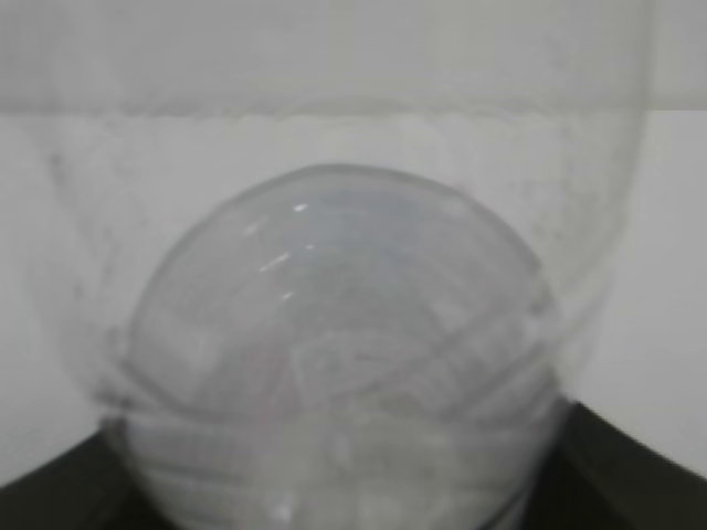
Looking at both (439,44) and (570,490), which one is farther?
(439,44)

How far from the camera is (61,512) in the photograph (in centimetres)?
6.1

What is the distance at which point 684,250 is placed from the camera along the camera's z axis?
0.27 m

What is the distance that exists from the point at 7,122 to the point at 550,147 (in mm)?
381

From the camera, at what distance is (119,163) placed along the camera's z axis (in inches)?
13.98

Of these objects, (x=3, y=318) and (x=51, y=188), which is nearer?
(x=3, y=318)

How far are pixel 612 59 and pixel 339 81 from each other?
7.42 inches

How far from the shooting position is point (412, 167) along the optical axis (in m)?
0.34

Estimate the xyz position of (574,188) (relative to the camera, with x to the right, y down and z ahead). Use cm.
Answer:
(12.6, -3.3, 31.4)

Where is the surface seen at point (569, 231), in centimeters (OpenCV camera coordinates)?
(11.2, -0.7, 28.6)

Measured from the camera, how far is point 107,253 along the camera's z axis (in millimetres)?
290

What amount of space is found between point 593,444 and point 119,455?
0.07m

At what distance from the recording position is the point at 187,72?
1.307 ft

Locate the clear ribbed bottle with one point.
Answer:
(333,353)

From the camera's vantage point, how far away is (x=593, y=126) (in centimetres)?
36.3

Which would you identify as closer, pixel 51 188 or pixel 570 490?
pixel 570 490

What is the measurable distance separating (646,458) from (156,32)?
1.299 feet

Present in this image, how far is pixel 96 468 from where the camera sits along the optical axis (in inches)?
2.81
